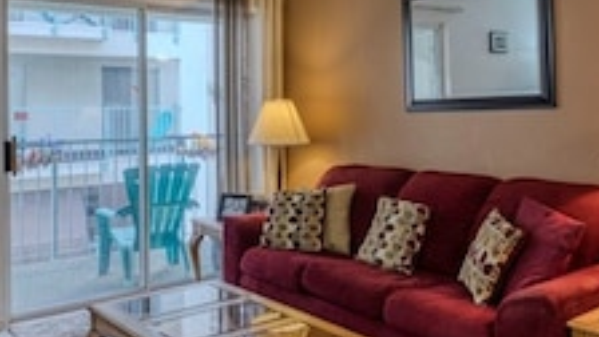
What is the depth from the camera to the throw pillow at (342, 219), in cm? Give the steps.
Opposite edges: (341, 184), (335, 254)
True size across the view ~ 38.9 cm
Apparent size = sqrt((341 - 335)**2 + (254 - 184)**2) = 70 px
Focal length ~ 670 px
Depth = focal length * true size / apparent size = 670 * 38.9 / 70 = 372.3 cm
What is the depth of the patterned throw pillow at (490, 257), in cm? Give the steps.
Opposite edges: (507, 218), (470, 296)
True size across the view ~ 35.5 cm
Apparent size = sqrt((507 - 470)**2 + (296 - 218)**2) = 86 px
Depth = focal length * true size / apparent size = 670 * 35.5 / 86 = 276.6 cm
